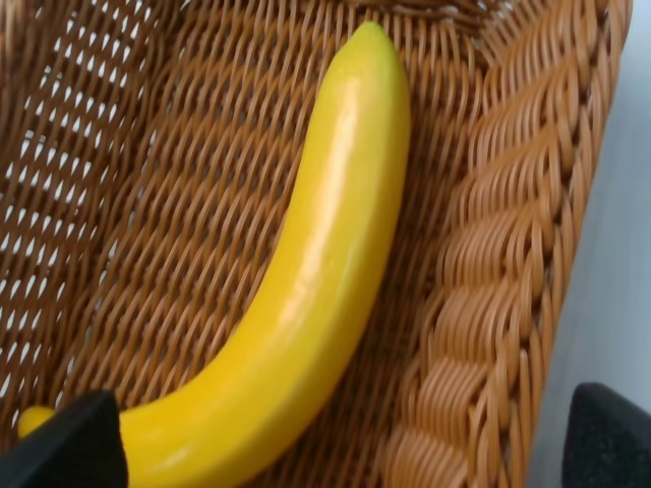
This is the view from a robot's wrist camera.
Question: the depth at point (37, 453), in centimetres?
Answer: From the viewpoint of this photo, point (37, 453) is 9.4 centimetres away.

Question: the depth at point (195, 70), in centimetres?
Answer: From the viewpoint of this photo, point (195, 70) is 25.6 centimetres away.

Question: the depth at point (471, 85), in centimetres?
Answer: From the viewpoint of this photo, point (471, 85) is 24.3 centimetres away.

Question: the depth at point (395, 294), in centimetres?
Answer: From the viewpoint of this photo, point (395, 294) is 22.6 centimetres away.

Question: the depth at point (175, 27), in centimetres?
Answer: From the viewpoint of this photo, point (175, 27) is 26.2 centimetres away.

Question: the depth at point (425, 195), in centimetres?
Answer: From the viewpoint of this photo, point (425, 195) is 23.2 centimetres away.

